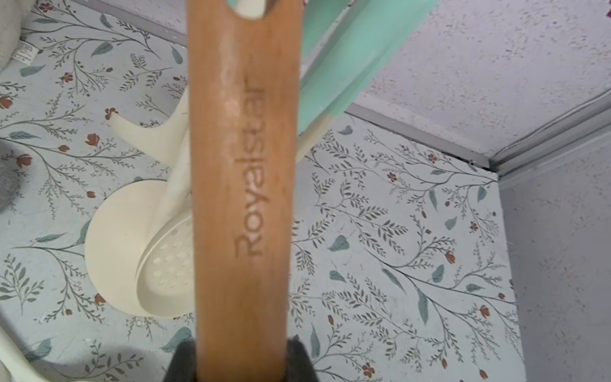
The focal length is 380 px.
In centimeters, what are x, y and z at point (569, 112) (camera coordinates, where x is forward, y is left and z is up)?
(64.7, -38.8, 11.6)

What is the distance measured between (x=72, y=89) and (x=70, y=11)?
12.3 centimetres

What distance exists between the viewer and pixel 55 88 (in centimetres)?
42.2

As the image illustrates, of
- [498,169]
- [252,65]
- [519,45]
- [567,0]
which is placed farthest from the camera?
[498,169]

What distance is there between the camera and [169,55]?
1.667 feet

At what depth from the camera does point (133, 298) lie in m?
0.388

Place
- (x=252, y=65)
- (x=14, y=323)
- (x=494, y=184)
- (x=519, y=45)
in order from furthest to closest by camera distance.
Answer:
(x=494, y=184), (x=519, y=45), (x=14, y=323), (x=252, y=65)

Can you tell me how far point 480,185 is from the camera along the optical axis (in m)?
0.681

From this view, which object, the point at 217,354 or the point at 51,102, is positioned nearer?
the point at 217,354

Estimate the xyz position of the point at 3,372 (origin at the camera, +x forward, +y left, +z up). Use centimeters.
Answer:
(31.7, 26.9, -15.1)

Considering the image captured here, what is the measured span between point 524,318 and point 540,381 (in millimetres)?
78

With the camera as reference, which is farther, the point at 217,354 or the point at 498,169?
the point at 498,169

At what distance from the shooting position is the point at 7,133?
38.2cm

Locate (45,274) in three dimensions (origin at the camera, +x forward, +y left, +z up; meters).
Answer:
(0.359, 0.263, -0.079)

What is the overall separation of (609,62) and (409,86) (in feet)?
0.791

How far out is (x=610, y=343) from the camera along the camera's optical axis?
55.8cm

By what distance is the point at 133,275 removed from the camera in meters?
0.395

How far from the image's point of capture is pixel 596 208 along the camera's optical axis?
59.8 centimetres

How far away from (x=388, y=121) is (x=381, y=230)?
18.8 cm

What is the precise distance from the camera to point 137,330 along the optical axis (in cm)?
38.3

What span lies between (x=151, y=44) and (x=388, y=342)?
476 millimetres
